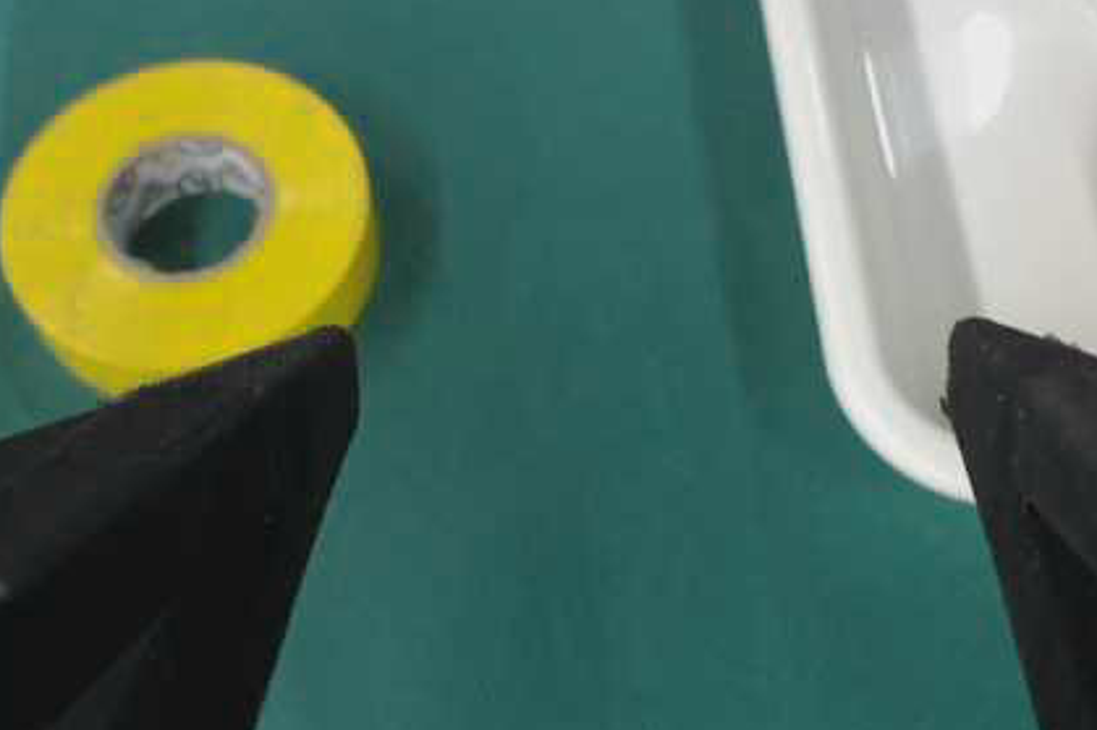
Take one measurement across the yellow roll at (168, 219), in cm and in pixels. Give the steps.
True size: about 7.2 cm
Edges: (2, 268), (364, 162)
Size in pixels = sqrt((364 - 2)^2 + (268 - 162)^2) = 377 px
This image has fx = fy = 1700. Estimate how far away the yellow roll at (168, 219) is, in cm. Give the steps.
Distance from the camera = focal length * true size / size in pixels = 1700 * 7.2 / 377 = 32.5 cm
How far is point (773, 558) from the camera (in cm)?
32.5
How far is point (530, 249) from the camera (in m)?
0.36
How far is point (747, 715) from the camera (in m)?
0.31
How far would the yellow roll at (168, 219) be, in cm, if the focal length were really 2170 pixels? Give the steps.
Distance from the camera = focal length * true size / size in pixels = 2170 * 7.2 / 377 = 41.4 cm
